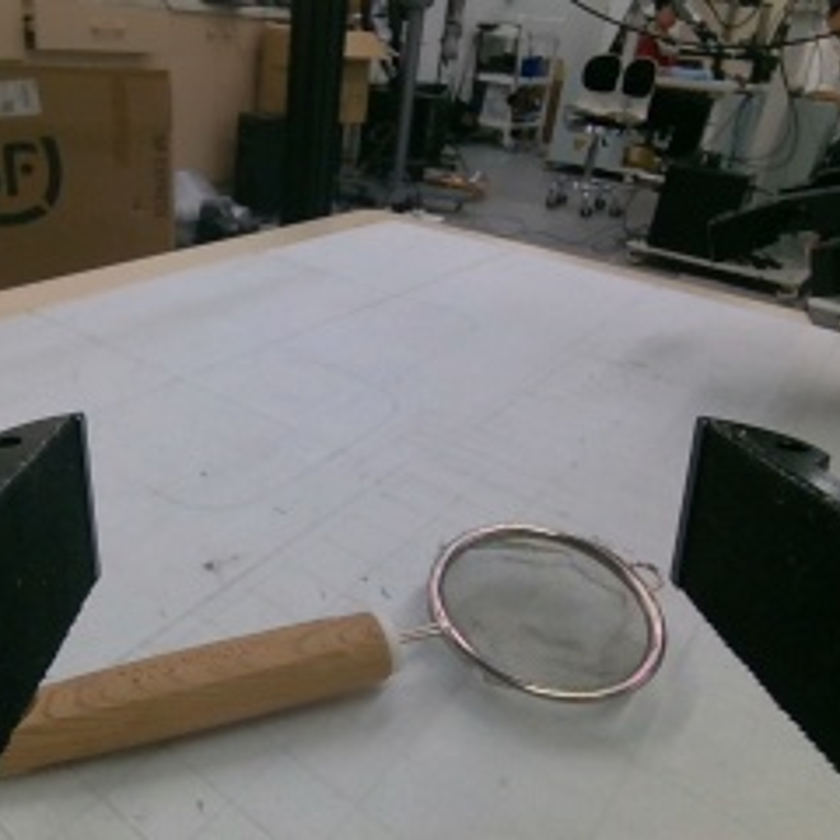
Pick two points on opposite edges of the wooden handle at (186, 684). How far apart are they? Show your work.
Real size ≈ 2.0 cm
Endpoints: (178, 651), (197, 729)
Size in pixels = √((197 − 178)² + (729 − 651)²) = 80 px
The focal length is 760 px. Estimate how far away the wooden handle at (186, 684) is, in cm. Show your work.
Depth = focal length × real size / size in pixels = 760 × 2.0 / 80 = 19.0 cm
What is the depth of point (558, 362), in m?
0.454
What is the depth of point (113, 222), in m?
1.875
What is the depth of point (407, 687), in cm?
21.8
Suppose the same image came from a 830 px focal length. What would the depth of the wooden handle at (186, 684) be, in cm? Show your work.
Depth = focal length × real size / size in pixels = 830 × 2.0 / 80 = 20.8 cm
